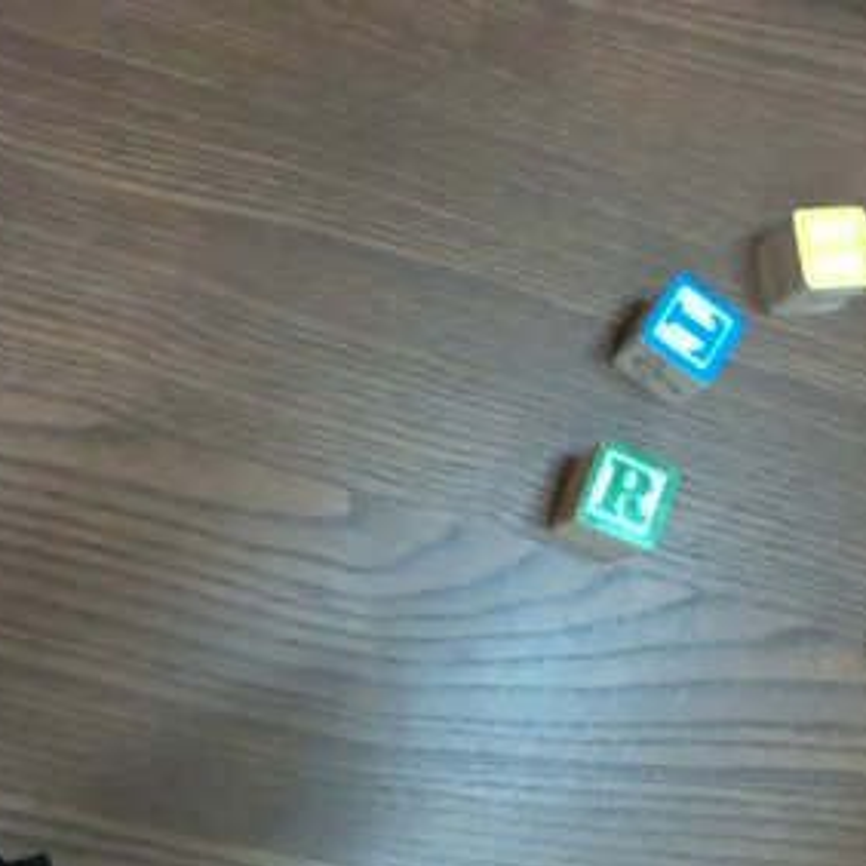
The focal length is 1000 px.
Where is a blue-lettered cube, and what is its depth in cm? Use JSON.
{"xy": [683, 342], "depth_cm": 34.4}
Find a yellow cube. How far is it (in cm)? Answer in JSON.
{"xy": [818, 250], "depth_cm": 36.0}
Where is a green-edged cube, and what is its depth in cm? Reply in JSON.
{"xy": [621, 489], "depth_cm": 33.3}
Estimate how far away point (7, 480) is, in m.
0.322
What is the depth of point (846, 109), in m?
0.407
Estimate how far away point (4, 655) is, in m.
0.316
